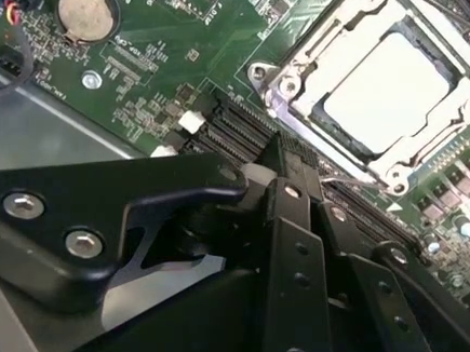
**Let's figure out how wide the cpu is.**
Something like 4.5 cm.

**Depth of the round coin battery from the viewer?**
Maybe 16.1 cm.

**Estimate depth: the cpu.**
Around 18.3 cm.

